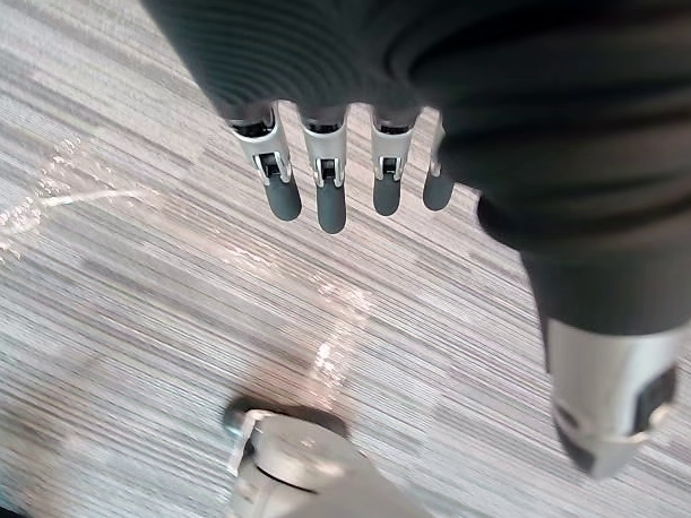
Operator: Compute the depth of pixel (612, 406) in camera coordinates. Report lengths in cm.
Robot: 8.9 centimeters
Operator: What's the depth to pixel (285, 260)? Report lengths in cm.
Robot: 54.9 centimeters
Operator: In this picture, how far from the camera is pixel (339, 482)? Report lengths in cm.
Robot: 32.5 centimeters
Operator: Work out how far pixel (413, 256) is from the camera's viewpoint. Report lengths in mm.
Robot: 594 millimeters
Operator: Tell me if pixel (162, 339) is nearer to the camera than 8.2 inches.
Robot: nope
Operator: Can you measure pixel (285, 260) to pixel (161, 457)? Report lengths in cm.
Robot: 32.7 centimeters
